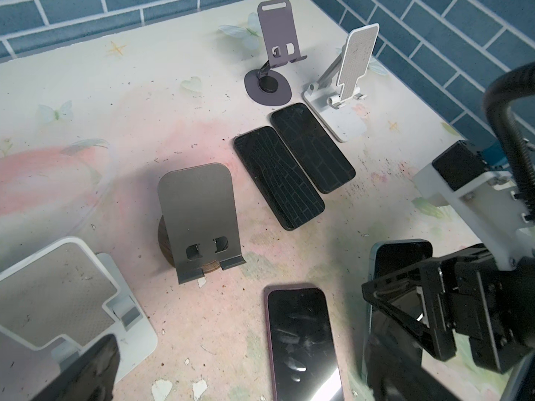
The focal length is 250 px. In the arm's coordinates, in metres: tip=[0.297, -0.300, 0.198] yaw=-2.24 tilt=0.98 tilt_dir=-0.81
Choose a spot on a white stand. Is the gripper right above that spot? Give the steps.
White stand: at (353, 68)
Going straight down, the gripper lands at: (206, 337)
Offset right in the image ≈ 0.195 m
Offset up in the image ≈ 0.331 m
Image right, in the arm's axes = (cos(yaw), sin(yaw)) = (cos(-2.24), sin(-2.24)) = (-0.620, -0.784)
Image up, in the arm's axes = (-sin(yaw), cos(yaw)) = (0.784, -0.620)
Move = offset right × image right + offset up × image up = 0.195 × (-0.620, -0.784) + 0.331 × (0.784, -0.620) = (0.139, -0.358) m
Goal = tip + move = (0.297, -0.300) + (0.139, -0.358) = (0.436, -0.658) m
Length of the move = √(0.139² + (-0.358)²) = 0.384 m
Lined up (within 0.02 m)? 0.384 ≥ 0.02, so no
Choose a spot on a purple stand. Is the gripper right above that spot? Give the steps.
Purple stand: at (277, 40)
Going straight down, the gripper lands at: (206, 337)
Offset right in the image ≈ 0.075 m
Offset up in the image ≈ 0.352 m
Image right, in the arm's axes = (cos(yaw), sin(yaw)) = (cos(-2.24), sin(-2.24)) = (-0.620, -0.784)
Image up, in the arm's axes = (-sin(yaw), cos(yaw)) = (0.784, -0.620)
Move = offset right × image right + offset up × image up = 0.075 × (-0.620, -0.784) + 0.352 × (0.784, -0.620) = (0.229, -0.277) m
Goal = tip + move = (0.297, -0.300) + (0.229, -0.277) = (0.526, -0.577) m
Length of the move = √(0.229² + (-0.277)²) = 0.359 m
Lined up (within 0.02 m)? 0.359 ≥ 0.02, so no
